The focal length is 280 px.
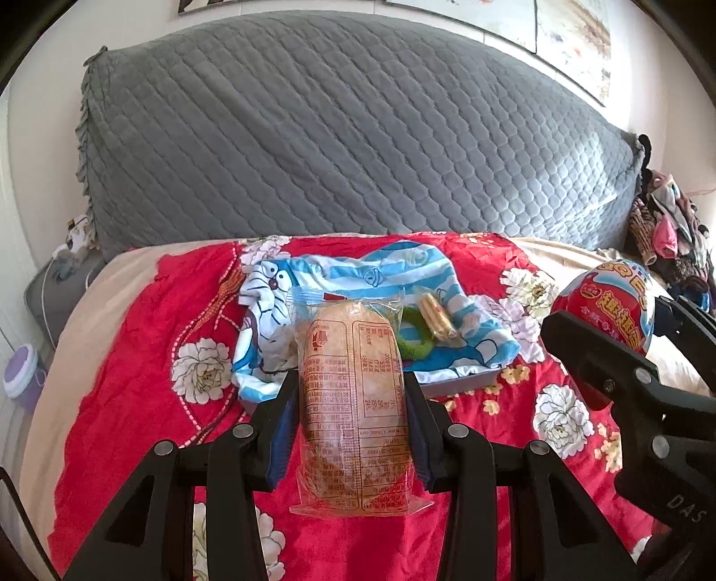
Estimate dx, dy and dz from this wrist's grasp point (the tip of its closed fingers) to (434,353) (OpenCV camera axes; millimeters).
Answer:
(104, 26, 211)

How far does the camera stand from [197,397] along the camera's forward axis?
280 millimetres

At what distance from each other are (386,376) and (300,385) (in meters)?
0.033

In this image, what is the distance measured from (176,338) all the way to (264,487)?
33.6 cm

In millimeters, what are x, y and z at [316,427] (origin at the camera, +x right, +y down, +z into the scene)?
(-12, 41, 87)

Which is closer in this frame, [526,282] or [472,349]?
[472,349]

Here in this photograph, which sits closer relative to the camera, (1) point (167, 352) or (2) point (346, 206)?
(1) point (167, 352)

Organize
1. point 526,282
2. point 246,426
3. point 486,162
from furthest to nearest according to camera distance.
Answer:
point 486,162 → point 526,282 → point 246,426

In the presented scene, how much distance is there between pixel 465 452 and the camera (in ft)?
0.217

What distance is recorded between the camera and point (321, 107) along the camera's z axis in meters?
0.477

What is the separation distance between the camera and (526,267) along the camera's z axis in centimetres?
49.3

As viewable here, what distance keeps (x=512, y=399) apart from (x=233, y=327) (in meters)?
0.377

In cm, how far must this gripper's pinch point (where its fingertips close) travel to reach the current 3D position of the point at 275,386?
15.7

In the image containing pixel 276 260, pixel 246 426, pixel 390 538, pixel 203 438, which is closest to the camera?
pixel 246 426

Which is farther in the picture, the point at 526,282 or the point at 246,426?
the point at 526,282

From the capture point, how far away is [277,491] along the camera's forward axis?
0.216 meters

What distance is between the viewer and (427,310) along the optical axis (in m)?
0.360

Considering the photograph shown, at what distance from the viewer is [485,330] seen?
0.313 metres

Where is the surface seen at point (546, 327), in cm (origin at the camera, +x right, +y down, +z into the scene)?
(7.6, 0.8, 9.0)

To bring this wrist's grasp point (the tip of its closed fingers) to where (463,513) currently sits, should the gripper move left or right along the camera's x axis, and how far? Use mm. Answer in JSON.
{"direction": "right", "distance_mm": 25}

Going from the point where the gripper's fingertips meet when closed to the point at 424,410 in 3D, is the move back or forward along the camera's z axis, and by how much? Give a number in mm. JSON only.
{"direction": "back", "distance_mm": 43}

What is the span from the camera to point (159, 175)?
1.530 ft

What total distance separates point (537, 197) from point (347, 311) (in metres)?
0.856

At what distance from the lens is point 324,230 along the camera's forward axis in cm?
62.9

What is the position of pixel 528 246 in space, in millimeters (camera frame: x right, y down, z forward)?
(480, -163, 638)

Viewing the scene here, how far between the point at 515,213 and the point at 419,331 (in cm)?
58.8

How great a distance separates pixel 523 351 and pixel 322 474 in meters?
0.360
